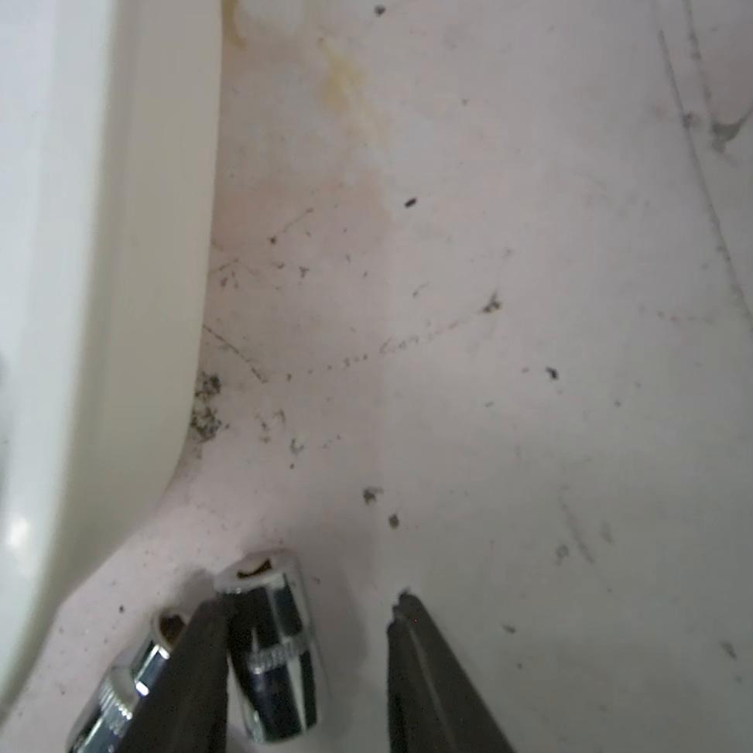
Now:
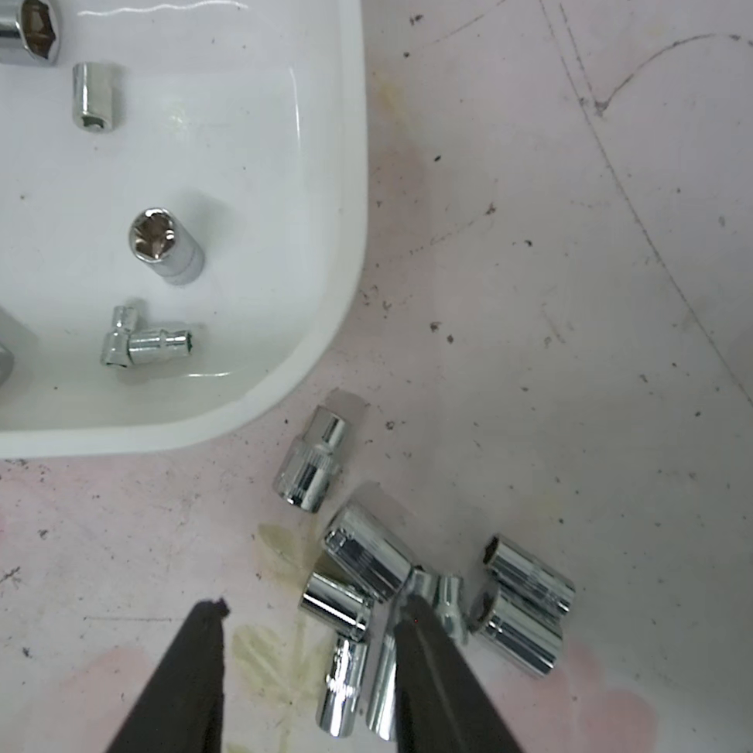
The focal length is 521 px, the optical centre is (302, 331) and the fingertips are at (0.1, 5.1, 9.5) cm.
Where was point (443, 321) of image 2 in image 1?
[386, 489]
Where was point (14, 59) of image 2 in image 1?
out of view
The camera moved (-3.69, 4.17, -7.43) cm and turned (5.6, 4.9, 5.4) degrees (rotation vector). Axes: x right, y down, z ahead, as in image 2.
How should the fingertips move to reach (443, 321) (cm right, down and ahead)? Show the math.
Same point in image 1: (386, 489)
Lens distortion: small
With the camera's turn undone = (386, 489) rotated by (-5.6, -4.9, -5.4) degrees = (360, 537)
Shift in y = 537 − 321 = 216 px
Pixels from centre = 537 − 331 = 206 px
Depth = (focal length × move down − pixels from centre × move ahead) ÷ shift = (521 × 4.17 − 206 × (-7.43)) ÷ 216 = (2172.57 − (-1530.58)) ÷ 216 = 3703.15 ÷ 216 = 17.1 cm
Right of the camera = (x − centre x) × depth ÷ focal length = (443 − 302) × 17.1 ÷ 521 = 4.6 cm
Down from the camera = (y − centre y) × depth ÷ focal length = (321 − 331) × 17.1 ÷ 521 = -0.3 cm
Offset = (right, down, depth) − fingertips = (4.6, -0.3, 17.1) − (0.1, 5.1, 9.5) = (4.5, -5.4, 7.6) cm
Is that point where the fingertips would close? no
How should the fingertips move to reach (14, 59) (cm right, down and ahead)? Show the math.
Same point in image 1: out of view, so can't triangulate
Estimated depth ≈ 19.0 cm
Right of the camera ≈ -10.5 cm
Down from the camera ≈ -9.3 cm
Offset = (right, down, depth) − fingertips = (-10.5, -9.3, 19.0) − (0.1, 5.1, 9.5) = (-10.6, -14.4, 9.5) cm
Is that point where the fingertips would close? no
